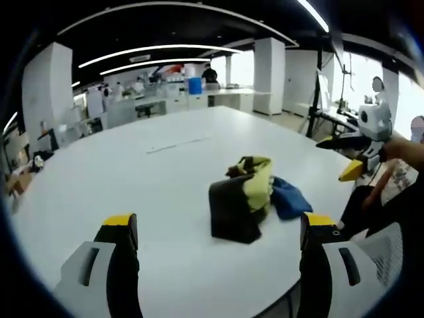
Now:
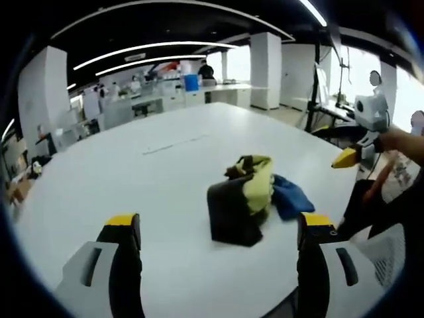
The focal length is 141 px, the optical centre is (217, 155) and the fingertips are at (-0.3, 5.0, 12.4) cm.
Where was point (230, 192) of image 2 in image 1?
[231, 190]
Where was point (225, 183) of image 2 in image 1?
[226, 181]
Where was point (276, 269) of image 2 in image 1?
[274, 267]
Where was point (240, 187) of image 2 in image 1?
[241, 185]
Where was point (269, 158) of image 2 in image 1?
[269, 160]
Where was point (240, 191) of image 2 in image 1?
[240, 188]
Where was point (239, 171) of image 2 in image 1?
[240, 170]
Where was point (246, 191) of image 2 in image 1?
[246, 189]
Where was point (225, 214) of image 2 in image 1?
[226, 211]
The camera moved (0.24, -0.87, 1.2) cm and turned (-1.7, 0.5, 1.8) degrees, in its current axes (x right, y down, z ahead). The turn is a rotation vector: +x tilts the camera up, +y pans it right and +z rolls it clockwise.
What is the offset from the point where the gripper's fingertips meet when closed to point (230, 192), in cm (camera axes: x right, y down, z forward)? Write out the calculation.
In image 1: (231, 190)
Lens distortion: small
Corrected for the turn = (231, 190) rotated by (1.7, -0.5, -1.8) degrees = (231, 185)
Disparity in y = 185 - 192 = -7 px, too small to triangulate
Estimated depth: about 22.4 cm
Right of the camera = (x - centre x) * depth / focal length = (230 - 217) * 22.4 / 141 = 2.1 cm
Down from the camera = (y - centre y) * depth / focal length = (192 - 155) * 22.4 / 141 = 5.9 cm
From the fingertips = (right, down, depth) - fingertips = (2.1, 5.9, 22.4) - (-0.3, 5.0, 12.4) = (2.4, 0.9, 10.0) cm
Is that point where the fingertips would close? no
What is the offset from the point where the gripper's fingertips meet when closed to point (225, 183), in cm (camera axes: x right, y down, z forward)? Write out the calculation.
In image 1: (226, 181)
Lens distortion: small
Corrected for the turn = (226, 181) rotated by (1.7, -0.5, -1.8) degrees = (225, 176)
Disparity in y = 176 - 183 = -7 px, too small to triangulate
Estimated depth: about 24.2 cm
Right of the camera = (x - centre x) * depth / focal length = (225 - 217) * 24.2 / 141 = 1.4 cm
Down from the camera = (y - centre y) * depth / focal length = (183 - 155) * 24.2 / 141 = 4.8 cm
From the fingertips = (right, down, depth) - fingertips = (1.4, 4.8, 24.2) - (-0.3, 5.0, 12.4) = (1.7, -0.2, 11.8) cm
Is that point where the fingertips would close? no
